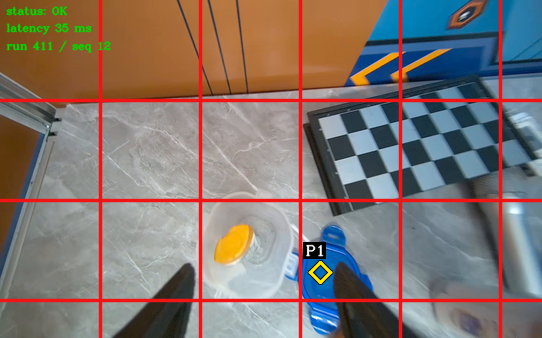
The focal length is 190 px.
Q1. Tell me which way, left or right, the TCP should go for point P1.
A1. right

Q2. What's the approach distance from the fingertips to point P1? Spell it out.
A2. eleven centimetres

